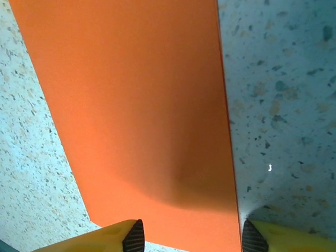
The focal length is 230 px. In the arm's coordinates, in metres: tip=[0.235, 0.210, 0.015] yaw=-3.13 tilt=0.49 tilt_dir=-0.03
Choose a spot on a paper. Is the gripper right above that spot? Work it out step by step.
Paper: at (136, 101)
Going straight down, the gripper lands at: (204, 216)
Gap right in the picture ≈ -0.029 m
Gap up in the picture ≈ 0.047 m
Picture right, in the arm's axes = (cos(yaw), sin(yaw)) = (cos(-3.13), sin(-3.13)) = (-1.000, -0.012)
Picture up, in the arm's axes = (-sin(yaw), cos(yaw)) = (0.012, -1.000)
Move = gap right · picture right + gap up · picture up = -0.029 · (-1.000, -0.012) + 0.047 · (0.012, -1.000) = (0.030, -0.047) m
Goal = tip + move = (0.235, 0.210) + (0.030, -0.047) = (0.265, 0.163) m
Length of the move = √(0.030² + (-0.047)²) = 0.056 m
Lined up (within 0.02 m)? 0.056 ≥ 0.02, so no
